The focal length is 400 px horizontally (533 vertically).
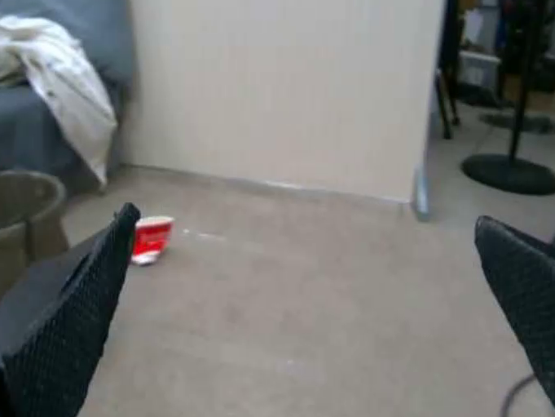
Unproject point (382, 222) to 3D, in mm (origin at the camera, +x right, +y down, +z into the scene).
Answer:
(345, 35, 1311)

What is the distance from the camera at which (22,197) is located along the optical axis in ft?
2.40

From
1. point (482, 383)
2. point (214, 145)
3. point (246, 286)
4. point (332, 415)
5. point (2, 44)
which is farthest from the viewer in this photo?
point (214, 145)

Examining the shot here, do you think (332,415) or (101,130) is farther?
(101,130)

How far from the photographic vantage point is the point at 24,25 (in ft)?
4.30

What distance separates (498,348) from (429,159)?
4.023 feet

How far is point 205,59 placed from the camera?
4.882 ft

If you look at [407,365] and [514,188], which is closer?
[407,365]

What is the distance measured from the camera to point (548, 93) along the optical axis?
3777mm

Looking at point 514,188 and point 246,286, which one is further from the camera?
point 514,188

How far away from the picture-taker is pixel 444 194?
1565mm

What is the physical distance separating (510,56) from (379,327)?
11.308 feet

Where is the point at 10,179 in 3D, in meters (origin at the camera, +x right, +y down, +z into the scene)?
(-0.489, -0.039, 0.726)

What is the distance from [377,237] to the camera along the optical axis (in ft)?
4.00

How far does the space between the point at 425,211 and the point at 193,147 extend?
881 mm

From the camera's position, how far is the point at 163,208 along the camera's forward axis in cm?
132.4

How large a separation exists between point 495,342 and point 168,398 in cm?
67.1

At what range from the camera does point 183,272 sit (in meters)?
1.00

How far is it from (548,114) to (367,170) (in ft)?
7.64

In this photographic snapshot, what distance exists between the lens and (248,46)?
1451 millimetres

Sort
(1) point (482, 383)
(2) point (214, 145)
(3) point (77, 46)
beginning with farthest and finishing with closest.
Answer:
(2) point (214, 145), (3) point (77, 46), (1) point (482, 383)

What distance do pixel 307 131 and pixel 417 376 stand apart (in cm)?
88.4

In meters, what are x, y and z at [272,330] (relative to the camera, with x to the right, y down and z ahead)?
(-0.011, 0.193, 0.832)
